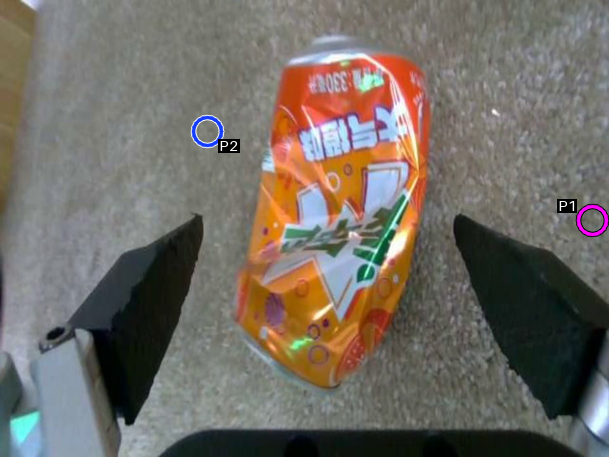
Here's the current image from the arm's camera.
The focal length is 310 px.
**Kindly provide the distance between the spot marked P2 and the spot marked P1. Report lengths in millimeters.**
approx. 247 mm

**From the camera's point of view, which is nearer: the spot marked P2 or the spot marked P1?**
the spot marked P1

